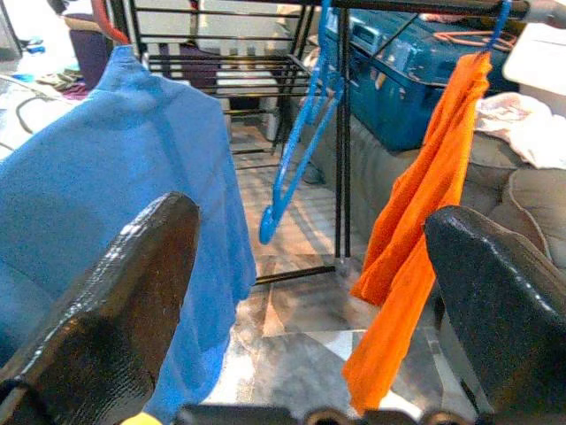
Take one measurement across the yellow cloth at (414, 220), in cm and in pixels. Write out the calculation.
Actual size ≈ 60.9 cm
Edges: (352, 404), (471, 55)
Size in the image = √((471 − 352)² + (404 − 55)²) = 369 px
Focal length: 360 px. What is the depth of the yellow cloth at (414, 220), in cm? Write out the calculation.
Depth = focal length × actual size ÷ size in the image = 360 × 60.9 ÷ 369 = 59.4 cm
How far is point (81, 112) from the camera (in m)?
0.289
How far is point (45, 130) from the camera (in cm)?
26.8
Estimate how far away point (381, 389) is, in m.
0.577
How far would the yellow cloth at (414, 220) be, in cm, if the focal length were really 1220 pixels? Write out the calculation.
Depth = focal length × actual size ÷ size in the image = 1220 × 60.9 ÷ 369 = 201.3 cm
